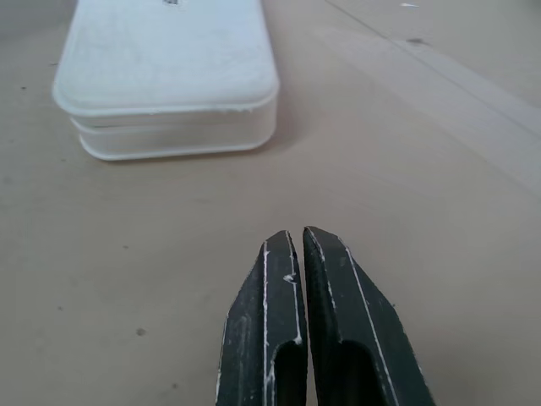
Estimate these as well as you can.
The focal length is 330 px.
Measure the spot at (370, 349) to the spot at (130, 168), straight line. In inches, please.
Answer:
4.3 in
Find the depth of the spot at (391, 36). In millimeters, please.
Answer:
202 mm
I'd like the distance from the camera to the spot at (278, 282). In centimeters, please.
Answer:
6.9 cm
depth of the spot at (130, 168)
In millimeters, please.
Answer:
129 mm
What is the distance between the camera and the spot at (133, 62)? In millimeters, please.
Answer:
127 mm
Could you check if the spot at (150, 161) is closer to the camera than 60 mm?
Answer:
nope
